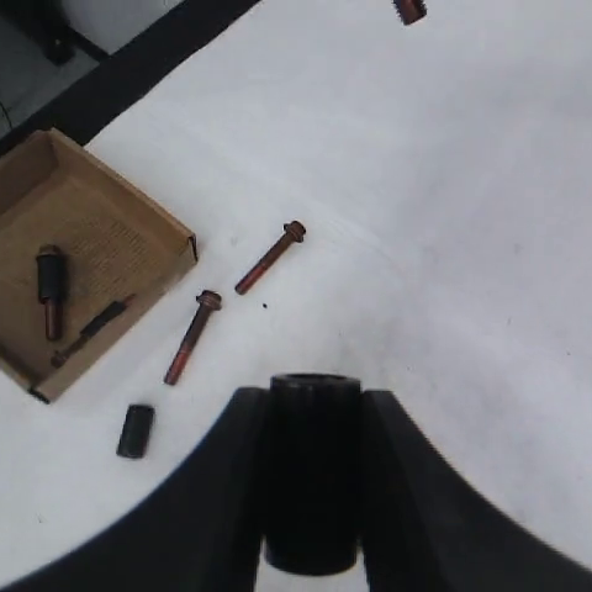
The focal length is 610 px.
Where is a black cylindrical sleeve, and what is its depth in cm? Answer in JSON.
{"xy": [310, 495], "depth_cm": 10.6}
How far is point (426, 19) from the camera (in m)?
0.59
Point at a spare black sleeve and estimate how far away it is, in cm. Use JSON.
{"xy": [136, 429], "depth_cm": 40.4}
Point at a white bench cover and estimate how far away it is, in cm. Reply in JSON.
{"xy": [505, 247], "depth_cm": 48.9}
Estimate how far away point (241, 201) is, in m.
0.50
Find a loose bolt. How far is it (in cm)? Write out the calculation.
Pixel: (271, 258)
Edge pixels: (235, 291), (301, 224)
Size in pixels = sqrt((301 - 235)^2 + (291 - 224)^2) = 94 px
Actual size: about 7.3 cm
Distance = focal length * actual size / size in pixels = 610 * 7.3 / 94 = 47.4 cm
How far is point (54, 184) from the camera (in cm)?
49.7
